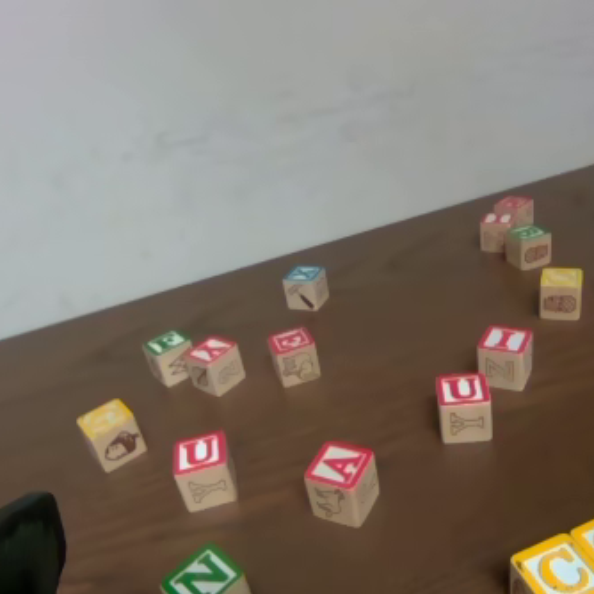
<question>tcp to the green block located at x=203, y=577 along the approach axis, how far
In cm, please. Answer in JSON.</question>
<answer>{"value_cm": 11.1}</answer>
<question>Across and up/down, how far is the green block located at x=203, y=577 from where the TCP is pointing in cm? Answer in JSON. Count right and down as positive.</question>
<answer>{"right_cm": -5.9, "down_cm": 14.5}</answer>
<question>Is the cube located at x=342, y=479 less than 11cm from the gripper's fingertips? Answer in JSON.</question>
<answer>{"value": false}</answer>
